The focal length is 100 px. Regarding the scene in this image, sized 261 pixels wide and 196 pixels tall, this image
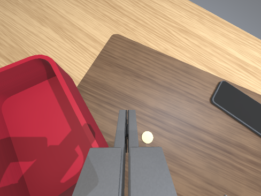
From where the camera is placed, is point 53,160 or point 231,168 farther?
point 231,168

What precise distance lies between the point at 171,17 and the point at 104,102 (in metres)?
0.35

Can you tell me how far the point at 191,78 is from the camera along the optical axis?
267mm

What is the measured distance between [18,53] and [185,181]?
479 millimetres

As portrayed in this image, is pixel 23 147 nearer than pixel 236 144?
Yes

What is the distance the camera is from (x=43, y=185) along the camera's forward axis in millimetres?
177

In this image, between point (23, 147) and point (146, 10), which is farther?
point (146, 10)

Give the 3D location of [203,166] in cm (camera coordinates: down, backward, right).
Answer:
(14.3, -20.9, 15.1)

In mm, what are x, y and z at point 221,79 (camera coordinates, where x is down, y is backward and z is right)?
(-50, -274, 246)

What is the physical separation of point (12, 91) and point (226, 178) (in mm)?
479

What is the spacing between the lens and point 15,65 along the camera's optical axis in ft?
0.56

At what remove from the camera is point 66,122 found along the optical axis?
0.688 feet

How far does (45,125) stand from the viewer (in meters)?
0.20

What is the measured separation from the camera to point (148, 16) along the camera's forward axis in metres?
0.32

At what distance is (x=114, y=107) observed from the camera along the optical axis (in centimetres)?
22.9

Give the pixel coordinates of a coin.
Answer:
(147, 137)

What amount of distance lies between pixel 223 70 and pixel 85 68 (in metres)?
0.38

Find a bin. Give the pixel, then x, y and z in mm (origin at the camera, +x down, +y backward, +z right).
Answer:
(39, 131), at (68, -201, -183)

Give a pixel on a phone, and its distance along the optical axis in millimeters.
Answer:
[241, 108], 245 millimeters

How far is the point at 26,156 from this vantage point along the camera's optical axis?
0.19 metres
